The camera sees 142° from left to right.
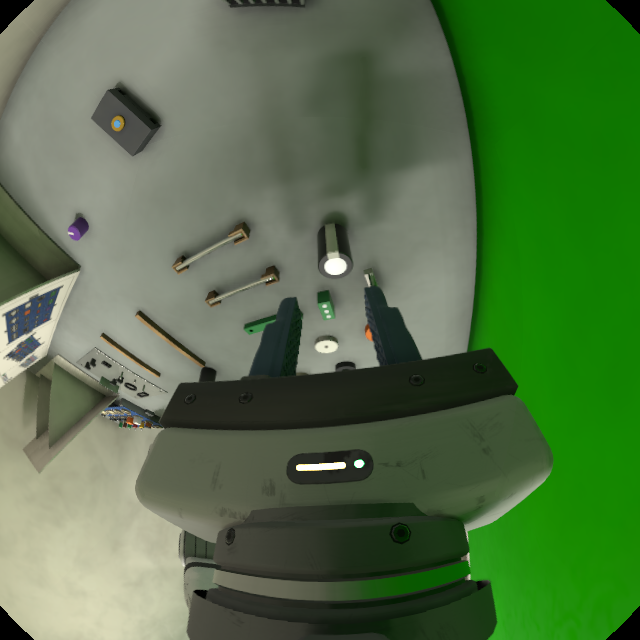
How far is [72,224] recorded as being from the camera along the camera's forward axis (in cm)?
14.9

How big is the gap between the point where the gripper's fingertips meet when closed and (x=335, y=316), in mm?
119

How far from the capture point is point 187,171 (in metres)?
0.150

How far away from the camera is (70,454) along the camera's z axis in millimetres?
522

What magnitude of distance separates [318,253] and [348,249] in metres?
0.022

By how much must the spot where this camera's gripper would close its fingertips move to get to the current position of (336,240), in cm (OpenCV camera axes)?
(0.4, -4.7, 1.3)

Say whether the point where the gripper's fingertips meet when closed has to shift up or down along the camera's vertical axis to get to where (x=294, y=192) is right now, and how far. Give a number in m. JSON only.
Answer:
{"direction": "up", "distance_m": 0.084}

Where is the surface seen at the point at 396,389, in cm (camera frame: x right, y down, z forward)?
(2.1, 1.9, 6.7)

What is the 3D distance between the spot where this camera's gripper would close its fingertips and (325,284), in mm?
85

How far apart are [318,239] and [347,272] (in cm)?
3.6

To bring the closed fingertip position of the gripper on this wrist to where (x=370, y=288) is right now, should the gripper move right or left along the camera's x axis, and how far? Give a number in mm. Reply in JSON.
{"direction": "right", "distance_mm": 22}

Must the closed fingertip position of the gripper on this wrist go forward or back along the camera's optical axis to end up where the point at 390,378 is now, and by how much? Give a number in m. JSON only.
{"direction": "back", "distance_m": 0.092}

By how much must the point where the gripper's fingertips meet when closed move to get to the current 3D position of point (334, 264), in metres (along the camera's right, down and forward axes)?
(0.002, -0.029, 0.013)

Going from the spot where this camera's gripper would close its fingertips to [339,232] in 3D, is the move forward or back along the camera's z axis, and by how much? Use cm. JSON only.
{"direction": "forward", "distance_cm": 2.2}

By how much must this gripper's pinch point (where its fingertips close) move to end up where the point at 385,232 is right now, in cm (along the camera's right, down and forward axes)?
(4.6, -6.3, 3.7)

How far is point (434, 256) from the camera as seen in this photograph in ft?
0.716

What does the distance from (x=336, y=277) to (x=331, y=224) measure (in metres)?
0.044

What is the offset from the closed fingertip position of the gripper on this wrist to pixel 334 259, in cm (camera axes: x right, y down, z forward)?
(0.2, -3.2, 1.0)

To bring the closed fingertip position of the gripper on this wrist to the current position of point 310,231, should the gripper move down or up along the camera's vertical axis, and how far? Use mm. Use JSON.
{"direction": "up", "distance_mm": 62}

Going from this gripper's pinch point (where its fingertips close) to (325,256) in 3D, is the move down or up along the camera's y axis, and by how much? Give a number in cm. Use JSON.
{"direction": "up", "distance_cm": 3.4}
